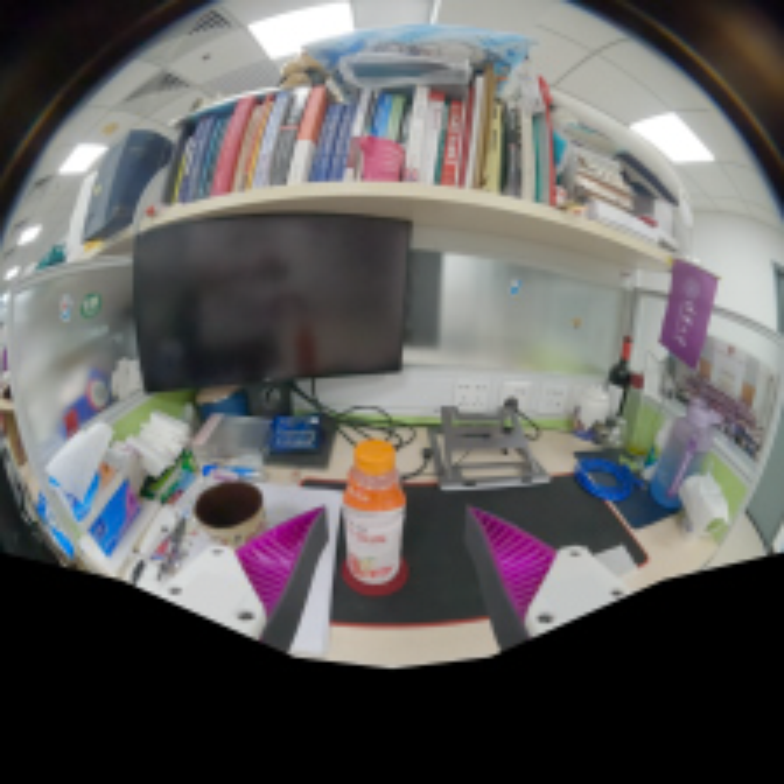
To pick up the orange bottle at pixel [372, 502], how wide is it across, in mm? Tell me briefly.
Side to side, the width of the orange bottle at pixel [372, 502] is about 59 mm.
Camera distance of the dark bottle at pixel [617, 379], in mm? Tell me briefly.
The z-distance from the camera to the dark bottle at pixel [617, 379] is 655 mm.
